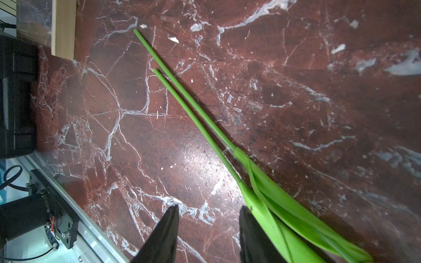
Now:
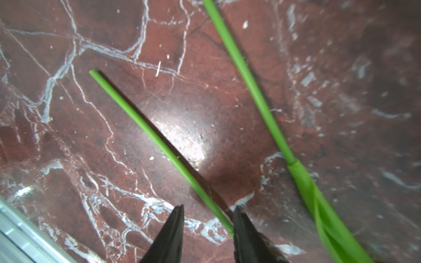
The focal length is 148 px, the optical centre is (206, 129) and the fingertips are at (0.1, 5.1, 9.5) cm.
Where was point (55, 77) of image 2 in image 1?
[112, 133]
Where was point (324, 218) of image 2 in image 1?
[258, 181]
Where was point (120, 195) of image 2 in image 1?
[148, 199]
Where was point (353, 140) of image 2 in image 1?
[266, 127]
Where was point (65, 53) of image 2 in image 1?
[115, 119]
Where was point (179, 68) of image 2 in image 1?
[166, 111]
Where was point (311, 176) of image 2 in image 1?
[251, 157]
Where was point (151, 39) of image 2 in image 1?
[151, 100]
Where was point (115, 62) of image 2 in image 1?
[138, 117]
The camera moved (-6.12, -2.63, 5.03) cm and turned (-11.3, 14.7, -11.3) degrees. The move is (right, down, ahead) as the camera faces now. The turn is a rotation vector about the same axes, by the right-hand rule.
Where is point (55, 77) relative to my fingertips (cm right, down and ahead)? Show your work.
Same point in image 1: (112, 133)
Lens distortion: small
Corrected for the turn = (112, 133) rotated by (11.3, -14.7, 11.3) degrees = (47, 73)
Disparity in x = 47 − 55 = -8 px, too small to triangulate
Depth ≈ 12.0 cm
Right of the camera ≈ -12.3 cm
Down from the camera ≈ -4.0 cm
Offset = (right, down, depth) − fingertips = (-12.3, -4.0, 12.0) − (0.1, 5.1, 9.5) = (-12.4, -9.1, 2.5) cm
If I closed now, would that point be between the fingertips? no
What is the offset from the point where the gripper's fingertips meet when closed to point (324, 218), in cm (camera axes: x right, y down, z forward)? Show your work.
Same point in image 1: (258, 181)
Lens distortion: small
Corrected for the turn = (258, 181) rotated by (11.3, -14.7, 11.3) degrees = (209, 153)
Disparity in x = 209 − 324 = -115 px
Pixels from centre = 209 − 206 = 3 px
Depth = (focal length × move right − pixels from centre × move ahead) ÷ disparity = (148 × (-6.12) − 3 × 5.03) ÷ (-115) = (-905.76 − 15.09) ÷ (-115) = -920.85 ÷ (-115) = 8.0 cm
Right of the camera ≈ 6.4 cm
Down from the camera ≈ 4.5 cm
Offset = (right, down, depth) − fingertips = (6.4, 4.5, 8.0) − (0.1, 5.1, 9.5) = (6.3, -0.6, -1.5) cm
If I closed now, would that point be between the fingertips? no
